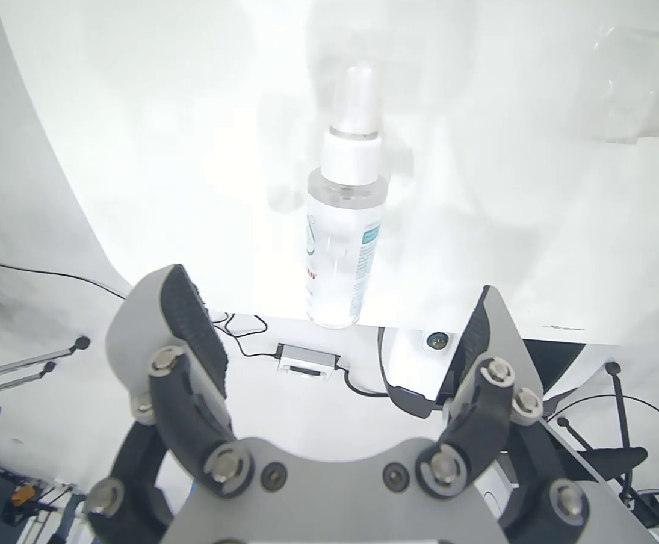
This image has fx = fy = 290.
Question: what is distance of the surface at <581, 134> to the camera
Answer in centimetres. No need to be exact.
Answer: Roughly 13cm from the viewpoint.

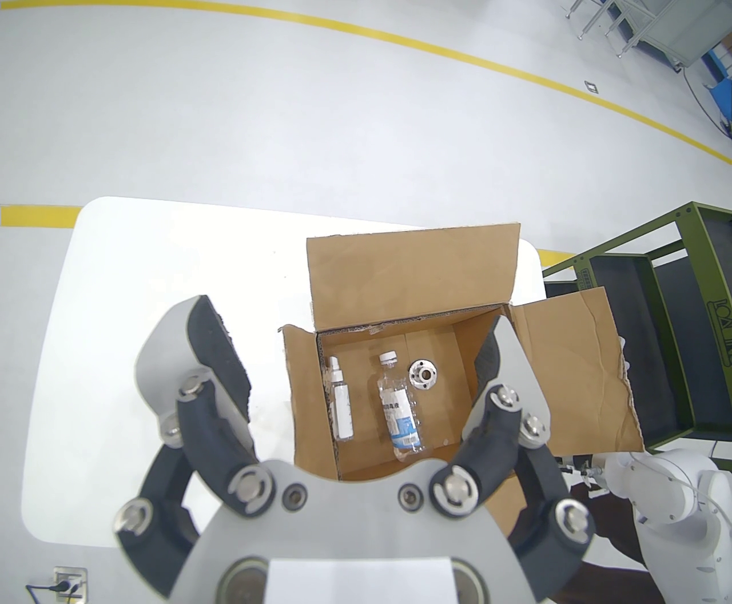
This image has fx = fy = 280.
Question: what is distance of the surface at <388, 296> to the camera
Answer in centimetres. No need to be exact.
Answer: Roughly 36cm from the viewpoint.

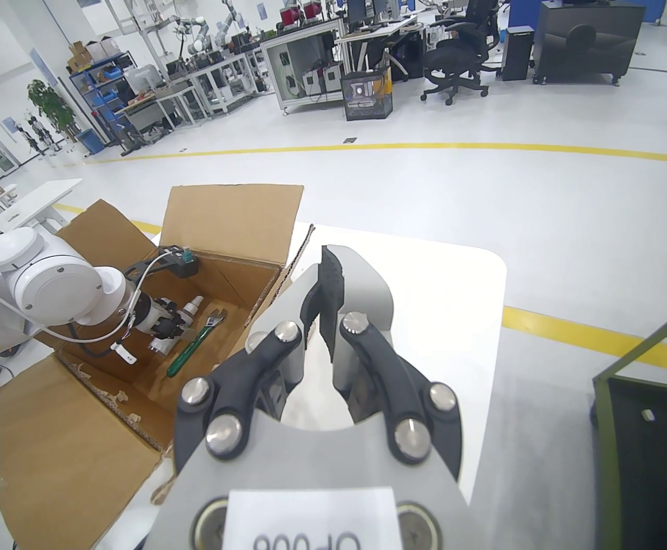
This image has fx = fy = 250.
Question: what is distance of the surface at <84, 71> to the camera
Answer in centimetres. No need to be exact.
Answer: Roughly 412cm from the viewpoint.

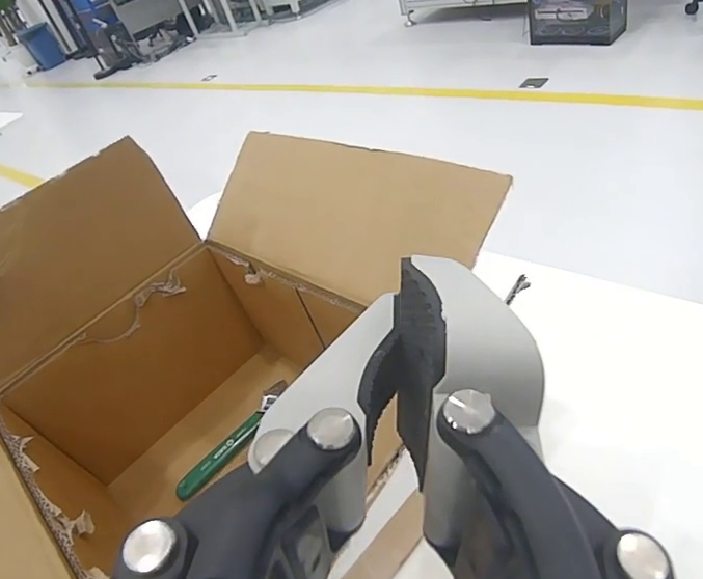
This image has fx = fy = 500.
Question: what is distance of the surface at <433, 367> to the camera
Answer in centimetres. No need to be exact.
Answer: Roughly 10cm from the viewpoint.

